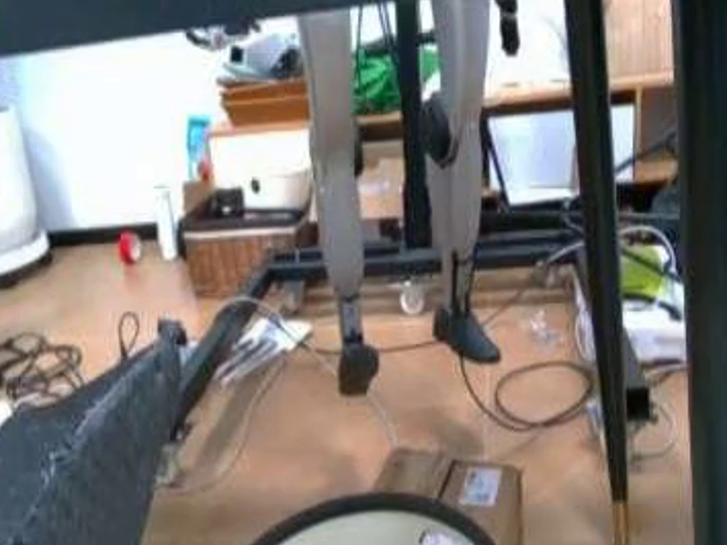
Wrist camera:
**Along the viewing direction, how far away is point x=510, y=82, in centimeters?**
~230 centimeters

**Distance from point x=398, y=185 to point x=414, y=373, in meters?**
~0.55 meters

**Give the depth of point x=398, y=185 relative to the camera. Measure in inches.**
~83 inches

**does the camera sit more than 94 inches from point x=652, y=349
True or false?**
False

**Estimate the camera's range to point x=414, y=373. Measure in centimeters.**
~174 centimeters

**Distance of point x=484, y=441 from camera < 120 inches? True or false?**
True

